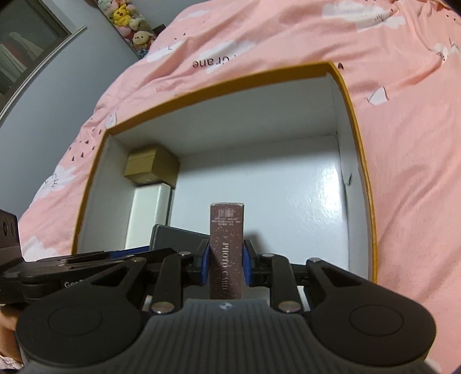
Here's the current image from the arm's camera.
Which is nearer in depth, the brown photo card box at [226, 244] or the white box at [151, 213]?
The brown photo card box.

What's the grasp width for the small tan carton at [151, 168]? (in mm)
Around 58 mm.

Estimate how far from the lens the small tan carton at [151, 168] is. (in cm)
Around 27.7 cm.

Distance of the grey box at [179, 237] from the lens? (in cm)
Around 21.2 cm.

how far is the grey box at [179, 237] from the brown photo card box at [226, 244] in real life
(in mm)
Around 94 mm.

